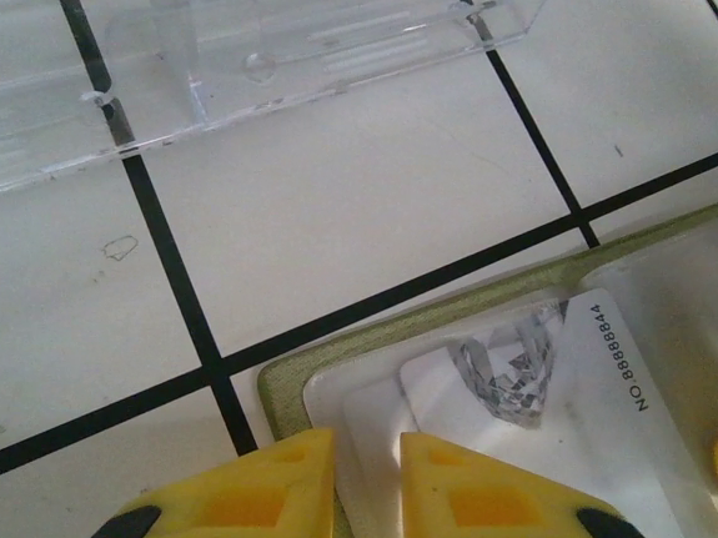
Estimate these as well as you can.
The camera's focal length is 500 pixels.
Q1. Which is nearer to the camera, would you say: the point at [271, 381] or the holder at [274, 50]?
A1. point at [271, 381]

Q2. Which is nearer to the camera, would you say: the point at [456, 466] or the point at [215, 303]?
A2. point at [456, 466]

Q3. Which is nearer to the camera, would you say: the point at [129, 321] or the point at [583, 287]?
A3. point at [129, 321]

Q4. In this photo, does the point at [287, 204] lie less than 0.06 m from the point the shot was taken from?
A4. No

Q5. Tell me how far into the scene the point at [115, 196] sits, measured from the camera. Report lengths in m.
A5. 0.10

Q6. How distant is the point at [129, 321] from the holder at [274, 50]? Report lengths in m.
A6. 0.07

